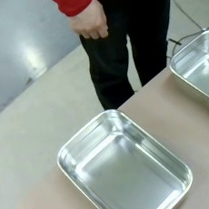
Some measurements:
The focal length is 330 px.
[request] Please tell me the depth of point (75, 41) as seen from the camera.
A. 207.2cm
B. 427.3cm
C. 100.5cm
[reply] A
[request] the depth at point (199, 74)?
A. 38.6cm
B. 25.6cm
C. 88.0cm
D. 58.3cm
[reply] D
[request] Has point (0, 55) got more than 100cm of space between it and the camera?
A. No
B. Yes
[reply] B
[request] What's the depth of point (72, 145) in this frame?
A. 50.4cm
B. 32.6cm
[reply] A
